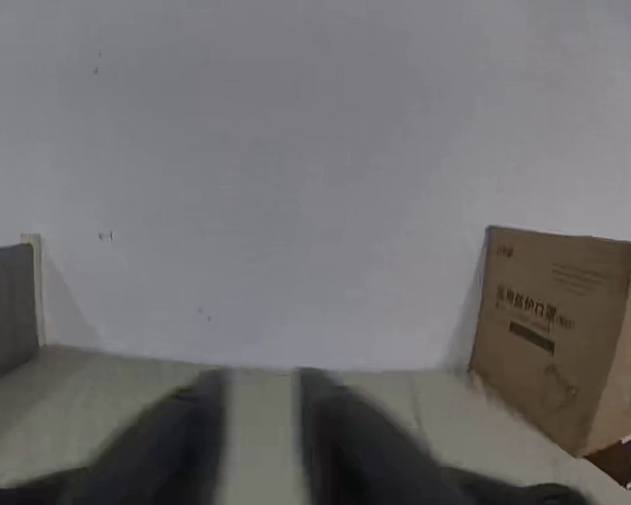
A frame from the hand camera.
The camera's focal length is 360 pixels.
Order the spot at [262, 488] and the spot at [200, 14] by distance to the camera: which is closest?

spot at [262, 488]

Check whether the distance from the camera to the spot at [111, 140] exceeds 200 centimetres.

No

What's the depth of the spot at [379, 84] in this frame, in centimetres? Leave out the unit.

105.4

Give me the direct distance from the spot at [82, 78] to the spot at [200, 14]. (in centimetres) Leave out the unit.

44.5

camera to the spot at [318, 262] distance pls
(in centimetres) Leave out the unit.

110.0

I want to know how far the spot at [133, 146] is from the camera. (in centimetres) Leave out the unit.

97.8

